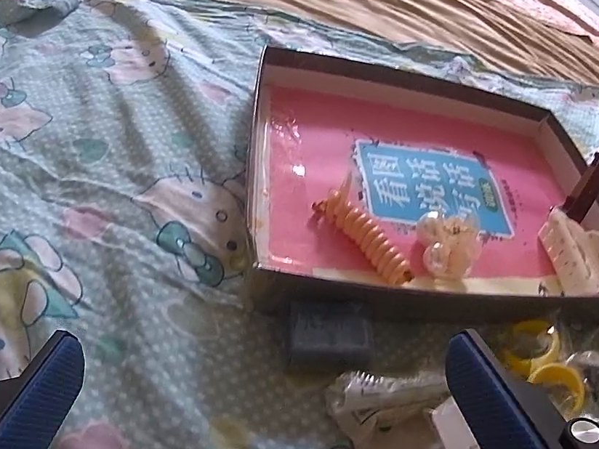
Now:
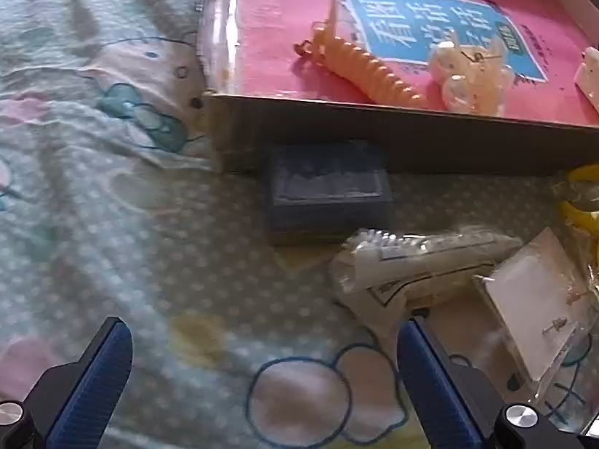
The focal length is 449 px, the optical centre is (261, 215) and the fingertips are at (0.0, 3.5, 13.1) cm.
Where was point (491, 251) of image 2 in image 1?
[439, 391]
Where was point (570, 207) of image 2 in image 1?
[508, 354]
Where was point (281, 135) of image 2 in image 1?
[300, 294]
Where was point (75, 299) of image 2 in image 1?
[142, 399]
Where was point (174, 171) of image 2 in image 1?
[214, 305]
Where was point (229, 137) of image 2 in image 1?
[263, 293]
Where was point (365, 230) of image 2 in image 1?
[353, 371]
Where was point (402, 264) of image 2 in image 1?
[376, 398]
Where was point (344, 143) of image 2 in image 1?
[345, 304]
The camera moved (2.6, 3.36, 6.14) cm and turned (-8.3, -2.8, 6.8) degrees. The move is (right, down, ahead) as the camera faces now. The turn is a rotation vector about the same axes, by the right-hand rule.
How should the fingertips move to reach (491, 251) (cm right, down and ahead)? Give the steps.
Match in image 1: (439, 391)
Lens distortion: too large to triangulate
Depth ≈ 14.1 cm
Right of the camera ≈ 8.0 cm
Down from the camera ≈ 1.3 cm
Offset = (right, down, depth) − fingertips = (8.0, 1.3, 14.1) − (0.0, 3.5, 13.1) = (8.0, -2.2, 1.0) cm
Would the fingertips close on that exact spot? no
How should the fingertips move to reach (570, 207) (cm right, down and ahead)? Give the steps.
Match in image 1: (508, 354)
Lens distortion: too large to triangulate
Depth ≈ 16.1 cm
Right of the camera ≈ 13.4 cm
Down from the camera ≈ -0.3 cm
Offset = (right, down, depth) − fingertips = (13.4, -0.3, 16.1) − (0.0, 3.5, 13.1) = (13.4, -3.8, 3.0) cm
Would the fingertips close on that exact spot? no
